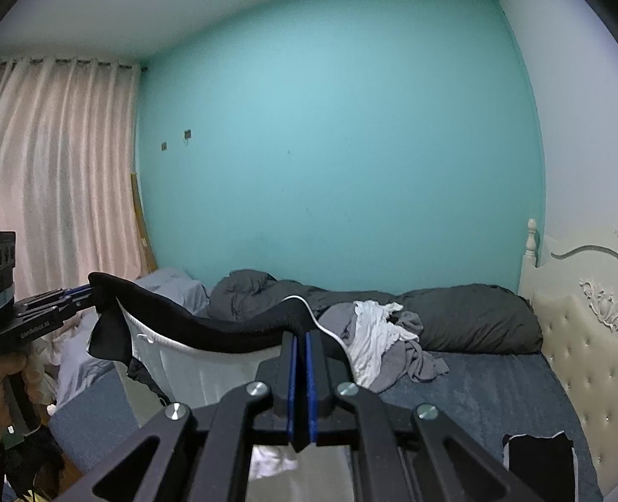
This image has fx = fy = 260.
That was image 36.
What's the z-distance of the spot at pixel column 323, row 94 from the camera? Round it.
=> 125 cm
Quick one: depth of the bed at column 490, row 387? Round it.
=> 71 cm
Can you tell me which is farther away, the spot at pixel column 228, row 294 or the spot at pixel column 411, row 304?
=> the spot at pixel column 228, row 294
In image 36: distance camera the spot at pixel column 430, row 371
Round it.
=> 86 cm
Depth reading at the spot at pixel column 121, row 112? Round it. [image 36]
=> 147 cm
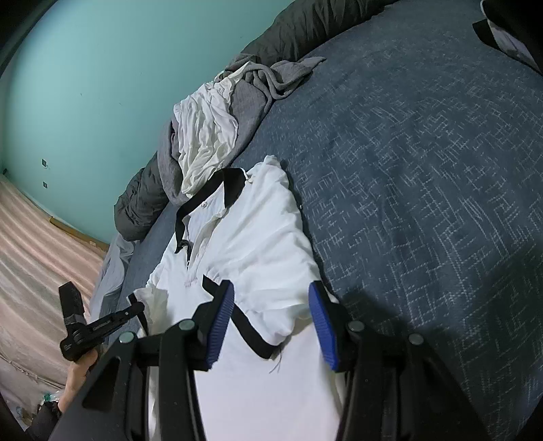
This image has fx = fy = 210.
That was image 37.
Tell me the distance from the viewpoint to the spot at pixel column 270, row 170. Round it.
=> 26 cm
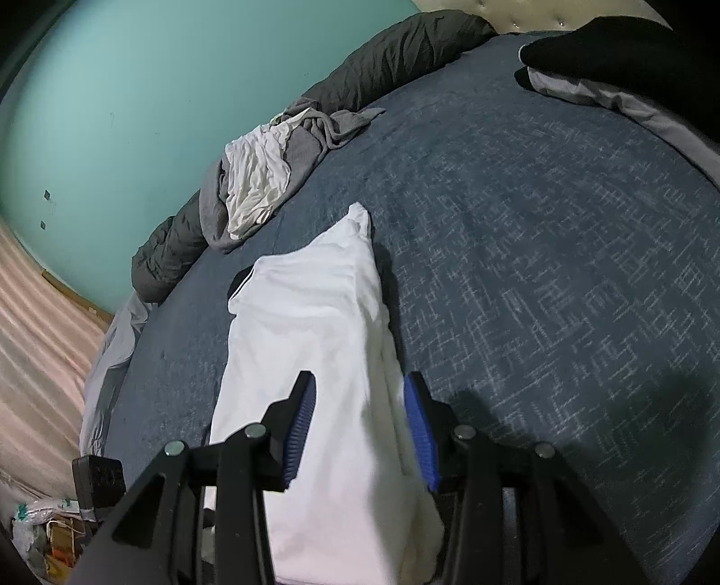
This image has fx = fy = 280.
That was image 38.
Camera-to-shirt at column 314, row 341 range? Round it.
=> 22 cm
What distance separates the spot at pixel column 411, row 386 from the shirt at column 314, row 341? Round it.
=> 13 cm
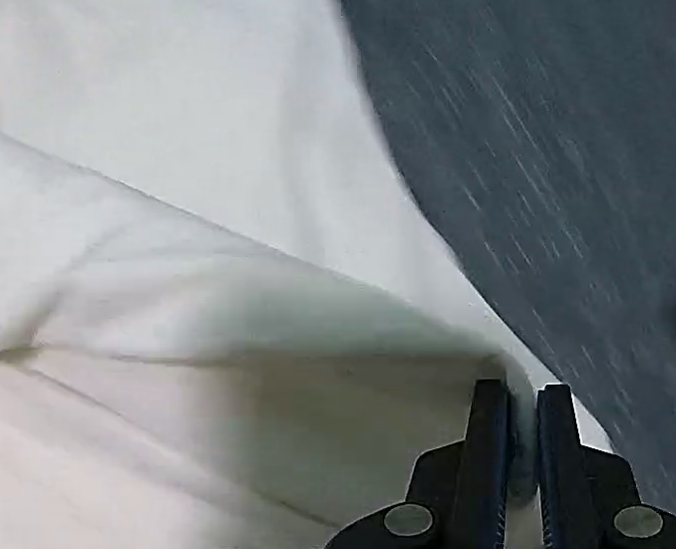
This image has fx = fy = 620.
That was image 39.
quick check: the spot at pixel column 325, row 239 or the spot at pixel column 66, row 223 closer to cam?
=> the spot at pixel column 66, row 223
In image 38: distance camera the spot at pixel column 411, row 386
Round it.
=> 10 cm
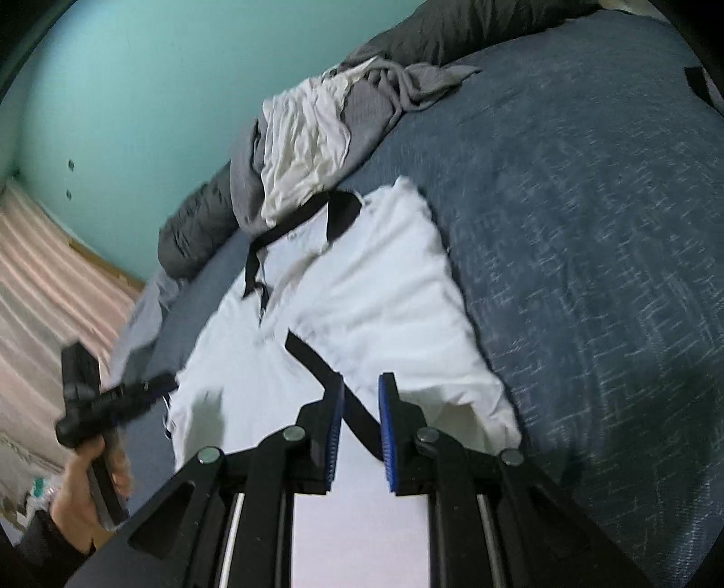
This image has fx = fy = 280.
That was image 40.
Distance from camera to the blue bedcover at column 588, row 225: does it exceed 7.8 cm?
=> yep
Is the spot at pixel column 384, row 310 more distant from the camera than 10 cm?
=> yep
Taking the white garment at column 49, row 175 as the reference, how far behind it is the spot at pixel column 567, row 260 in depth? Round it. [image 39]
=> 7 cm
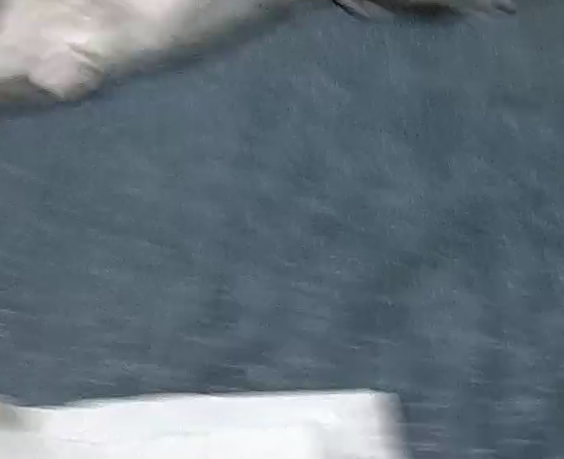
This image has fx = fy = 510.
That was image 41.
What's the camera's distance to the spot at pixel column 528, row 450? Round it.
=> 17 cm
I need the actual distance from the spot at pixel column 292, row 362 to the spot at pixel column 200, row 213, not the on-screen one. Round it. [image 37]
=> 39 cm
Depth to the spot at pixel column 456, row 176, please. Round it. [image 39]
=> 26 cm
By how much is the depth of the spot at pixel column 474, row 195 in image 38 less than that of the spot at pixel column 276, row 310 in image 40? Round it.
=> 8 cm
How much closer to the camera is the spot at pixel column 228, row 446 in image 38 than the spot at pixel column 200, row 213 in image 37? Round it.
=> 38 cm
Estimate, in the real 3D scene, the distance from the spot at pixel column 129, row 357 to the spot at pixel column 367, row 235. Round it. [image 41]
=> 13 cm
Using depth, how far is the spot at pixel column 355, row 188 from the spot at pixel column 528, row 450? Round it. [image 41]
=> 17 cm
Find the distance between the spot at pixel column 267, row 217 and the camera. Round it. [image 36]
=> 155 cm
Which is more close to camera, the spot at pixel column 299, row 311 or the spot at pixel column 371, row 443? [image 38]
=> the spot at pixel column 371, row 443
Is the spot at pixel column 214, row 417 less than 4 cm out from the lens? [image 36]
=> nope
